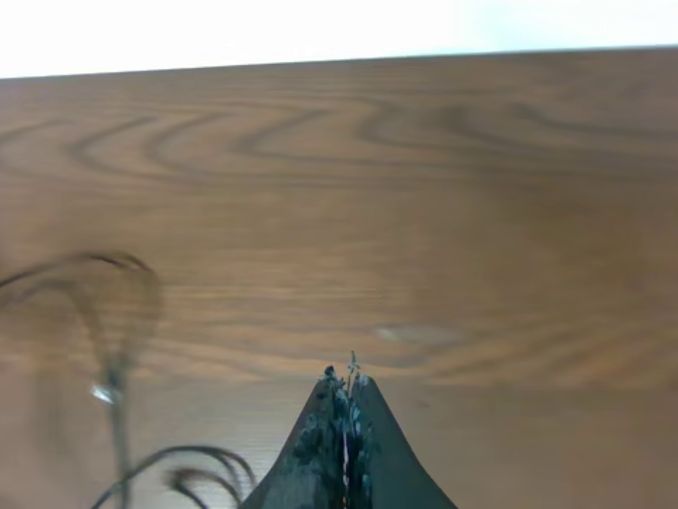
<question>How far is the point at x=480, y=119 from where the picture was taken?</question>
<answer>48.7 centimetres</answer>
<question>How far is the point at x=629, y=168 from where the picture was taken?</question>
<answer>45.7 centimetres</answer>
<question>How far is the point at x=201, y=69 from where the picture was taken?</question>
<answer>53.7 centimetres</answer>
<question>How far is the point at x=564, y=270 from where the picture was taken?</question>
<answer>43.5 centimetres</answer>
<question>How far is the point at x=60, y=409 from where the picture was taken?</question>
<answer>44.2 centimetres</answer>
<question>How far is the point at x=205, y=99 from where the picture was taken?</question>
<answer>52.5 centimetres</answer>
